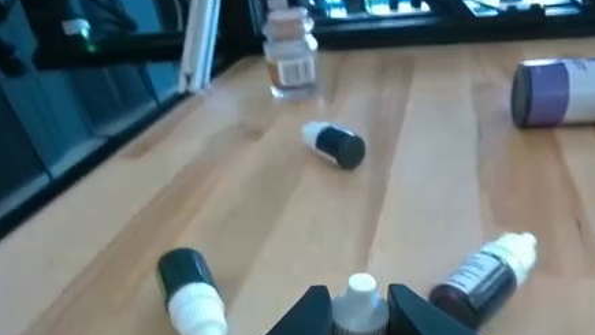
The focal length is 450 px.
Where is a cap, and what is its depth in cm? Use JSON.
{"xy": [513, 248], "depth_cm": 15.1}
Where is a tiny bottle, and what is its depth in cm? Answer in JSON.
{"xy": [478, 289], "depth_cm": 13.6}
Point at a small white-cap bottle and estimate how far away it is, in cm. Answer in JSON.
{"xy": [194, 304], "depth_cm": 14.5}
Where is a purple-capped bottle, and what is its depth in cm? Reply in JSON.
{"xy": [590, 90], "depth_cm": 23.4}
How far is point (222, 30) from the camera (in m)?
0.45
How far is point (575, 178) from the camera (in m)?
0.21
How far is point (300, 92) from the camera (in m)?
0.35
